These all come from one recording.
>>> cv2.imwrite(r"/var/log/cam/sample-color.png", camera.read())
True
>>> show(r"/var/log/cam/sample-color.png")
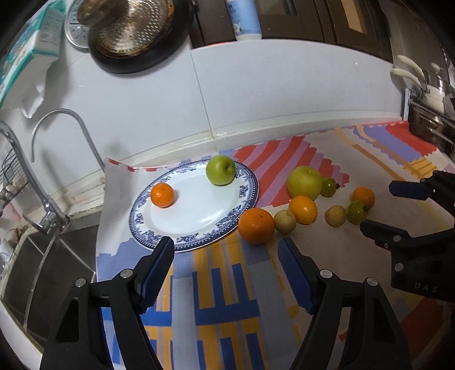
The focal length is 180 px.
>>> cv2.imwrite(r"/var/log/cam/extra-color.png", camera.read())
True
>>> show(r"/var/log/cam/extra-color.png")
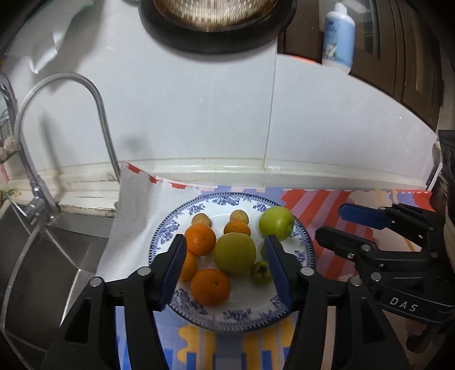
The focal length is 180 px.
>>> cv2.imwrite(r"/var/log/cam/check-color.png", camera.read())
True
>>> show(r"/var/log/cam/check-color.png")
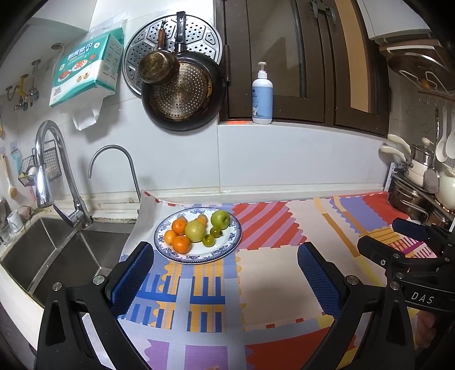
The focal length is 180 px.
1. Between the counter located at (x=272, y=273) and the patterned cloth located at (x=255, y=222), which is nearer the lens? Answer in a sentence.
Of the two, the patterned cloth located at (x=255, y=222) and the counter located at (x=272, y=273), the one nearest the camera is the counter.
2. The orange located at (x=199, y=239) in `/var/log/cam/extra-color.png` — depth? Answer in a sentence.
Seen from the camera, the orange located at (x=199, y=239) in `/var/log/cam/extra-color.png` lies at a depth of 0.199 m.
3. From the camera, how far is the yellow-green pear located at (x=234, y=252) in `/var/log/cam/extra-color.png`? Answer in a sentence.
In camera coordinates, the yellow-green pear located at (x=234, y=252) in `/var/log/cam/extra-color.png` has a depth of 0.174 m.
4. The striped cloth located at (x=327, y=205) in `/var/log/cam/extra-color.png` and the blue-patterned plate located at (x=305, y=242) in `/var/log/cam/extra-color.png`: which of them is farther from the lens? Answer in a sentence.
Looking at the striped cloth located at (x=327, y=205) in `/var/log/cam/extra-color.png` and the blue-patterned plate located at (x=305, y=242) in `/var/log/cam/extra-color.png`, the one further back is the striped cloth.
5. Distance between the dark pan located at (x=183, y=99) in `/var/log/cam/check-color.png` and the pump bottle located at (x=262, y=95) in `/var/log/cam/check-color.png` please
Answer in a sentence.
A straight line from the dark pan located at (x=183, y=99) in `/var/log/cam/check-color.png` to the pump bottle located at (x=262, y=95) in `/var/log/cam/check-color.png` would be 0.213 m long.
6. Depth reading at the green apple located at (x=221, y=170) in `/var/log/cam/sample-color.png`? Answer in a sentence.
The camera sees the green apple located at (x=221, y=170) in `/var/log/cam/sample-color.png` at a depth of 0.272 m.
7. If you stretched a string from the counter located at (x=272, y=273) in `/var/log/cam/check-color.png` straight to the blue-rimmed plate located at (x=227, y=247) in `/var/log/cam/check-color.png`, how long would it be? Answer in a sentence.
Going straight from the counter located at (x=272, y=273) in `/var/log/cam/check-color.png` to the blue-rimmed plate located at (x=227, y=247) in `/var/log/cam/check-color.png` covers 0.115 m.
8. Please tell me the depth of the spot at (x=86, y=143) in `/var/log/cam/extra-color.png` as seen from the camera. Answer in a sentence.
The camera is separated from the spot at (x=86, y=143) in `/var/log/cam/extra-color.png` by 0.269 m.
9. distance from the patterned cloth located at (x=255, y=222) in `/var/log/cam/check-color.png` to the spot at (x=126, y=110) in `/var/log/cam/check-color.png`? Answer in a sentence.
The actual distance between the patterned cloth located at (x=255, y=222) in `/var/log/cam/check-color.png` and the spot at (x=126, y=110) in `/var/log/cam/check-color.png` is close to 0.502 m.
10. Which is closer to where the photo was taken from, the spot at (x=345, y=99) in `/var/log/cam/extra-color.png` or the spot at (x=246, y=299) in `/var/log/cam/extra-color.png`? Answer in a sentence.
The nearer to the camera, of the spot at (x=345, y=99) in `/var/log/cam/extra-color.png` and the spot at (x=246, y=299) in `/var/log/cam/extra-color.png`, is the spot at (x=246, y=299) in `/var/log/cam/extra-color.png`.
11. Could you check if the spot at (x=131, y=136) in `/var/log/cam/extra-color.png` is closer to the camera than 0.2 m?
nope
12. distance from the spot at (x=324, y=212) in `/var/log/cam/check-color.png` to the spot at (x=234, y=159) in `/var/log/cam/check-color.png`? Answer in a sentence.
From the spot at (x=324, y=212) in `/var/log/cam/check-color.png` to the spot at (x=234, y=159) in `/var/log/cam/check-color.png` it is 0.332 m.
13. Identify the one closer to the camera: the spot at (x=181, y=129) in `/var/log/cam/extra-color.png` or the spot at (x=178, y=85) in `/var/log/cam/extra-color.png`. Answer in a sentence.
Of the spot at (x=181, y=129) in `/var/log/cam/extra-color.png` and the spot at (x=178, y=85) in `/var/log/cam/extra-color.png`, nearest the camera position is the spot at (x=178, y=85) in `/var/log/cam/extra-color.png`.
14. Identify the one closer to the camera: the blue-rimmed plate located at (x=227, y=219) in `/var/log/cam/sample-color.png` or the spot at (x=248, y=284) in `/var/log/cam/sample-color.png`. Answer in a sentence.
Between the blue-rimmed plate located at (x=227, y=219) in `/var/log/cam/sample-color.png` and the spot at (x=248, y=284) in `/var/log/cam/sample-color.png`, the one more in the foreground is the spot at (x=248, y=284) in `/var/log/cam/sample-color.png`.
